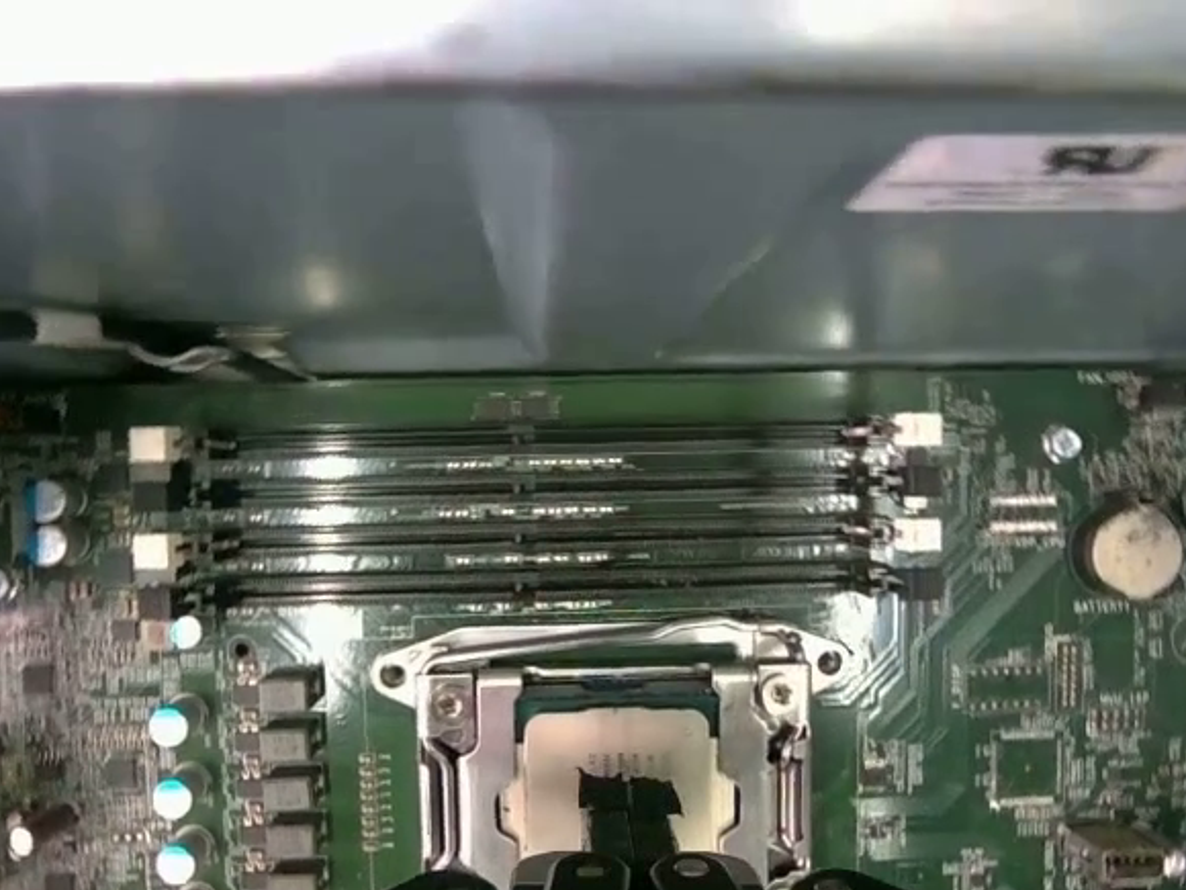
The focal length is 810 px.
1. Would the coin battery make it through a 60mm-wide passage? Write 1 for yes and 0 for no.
1
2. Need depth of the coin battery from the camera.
Around 174mm.
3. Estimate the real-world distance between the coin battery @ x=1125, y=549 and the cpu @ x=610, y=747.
My estimate is 120mm.
